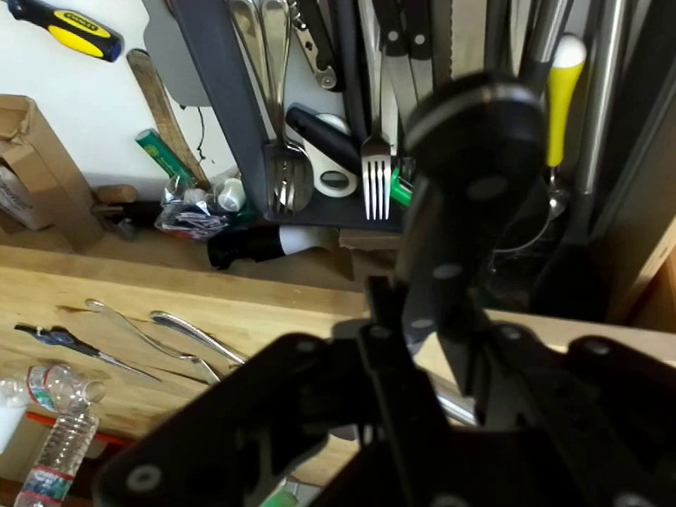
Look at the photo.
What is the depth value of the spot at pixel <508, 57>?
About 15.4 inches.
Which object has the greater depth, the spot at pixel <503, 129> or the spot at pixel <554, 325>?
The spot at pixel <554, 325>.
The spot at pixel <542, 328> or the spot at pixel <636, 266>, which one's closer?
The spot at pixel <542, 328>.
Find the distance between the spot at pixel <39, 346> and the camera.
About 24.1 inches.
